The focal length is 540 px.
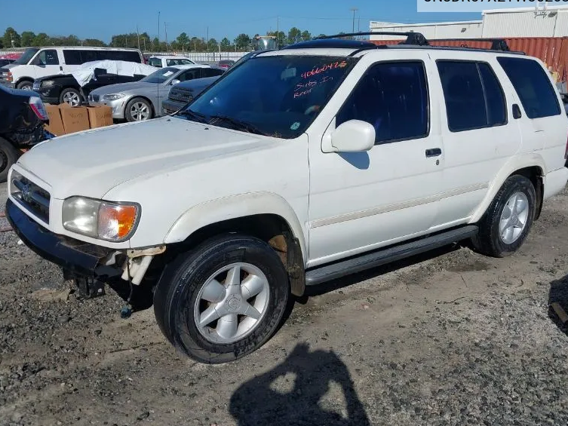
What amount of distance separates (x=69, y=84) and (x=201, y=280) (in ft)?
55.5

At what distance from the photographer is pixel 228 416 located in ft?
9.70

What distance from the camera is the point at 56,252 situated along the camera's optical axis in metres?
3.10

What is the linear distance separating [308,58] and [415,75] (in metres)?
0.84

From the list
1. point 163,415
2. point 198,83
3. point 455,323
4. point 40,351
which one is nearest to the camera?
point 163,415

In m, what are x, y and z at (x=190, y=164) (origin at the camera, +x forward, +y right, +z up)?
(3.10, -0.54, 0.28)

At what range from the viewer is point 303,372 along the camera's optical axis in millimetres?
3377

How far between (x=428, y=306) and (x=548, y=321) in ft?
2.89

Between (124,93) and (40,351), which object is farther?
(124,93)

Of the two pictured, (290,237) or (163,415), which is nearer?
(163,415)

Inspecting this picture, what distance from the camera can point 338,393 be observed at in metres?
3.19

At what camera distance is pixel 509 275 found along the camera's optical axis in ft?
16.6

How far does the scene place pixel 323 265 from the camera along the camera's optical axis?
3.97 m

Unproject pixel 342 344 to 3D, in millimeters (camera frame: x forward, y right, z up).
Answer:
(3731, 405, -904)

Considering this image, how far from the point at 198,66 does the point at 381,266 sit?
40.3 ft

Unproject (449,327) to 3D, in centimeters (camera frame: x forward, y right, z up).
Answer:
(402, 123, -85)

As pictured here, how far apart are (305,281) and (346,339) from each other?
0.52 metres

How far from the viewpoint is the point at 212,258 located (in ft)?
10.4

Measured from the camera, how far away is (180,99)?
11.8 meters

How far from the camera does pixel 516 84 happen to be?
200 inches

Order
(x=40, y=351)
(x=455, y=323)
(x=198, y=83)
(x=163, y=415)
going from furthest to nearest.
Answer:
(x=198, y=83)
(x=455, y=323)
(x=40, y=351)
(x=163, y=415)

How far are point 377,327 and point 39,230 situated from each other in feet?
7.92

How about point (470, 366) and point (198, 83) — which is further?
point (198, 83)
